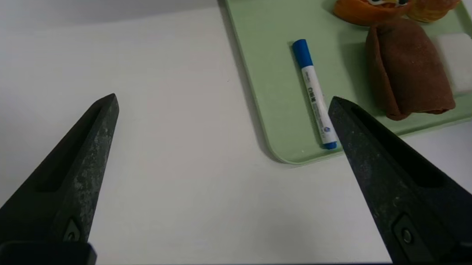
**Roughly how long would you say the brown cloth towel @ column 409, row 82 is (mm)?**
117 millimeters end to end.

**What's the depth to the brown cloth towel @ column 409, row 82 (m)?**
It's 0.331 meters away.

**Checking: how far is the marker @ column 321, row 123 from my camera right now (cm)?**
That's 34.4 centimeters.

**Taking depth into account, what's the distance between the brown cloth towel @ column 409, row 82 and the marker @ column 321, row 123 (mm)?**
Around 111 millimeters, point to point.

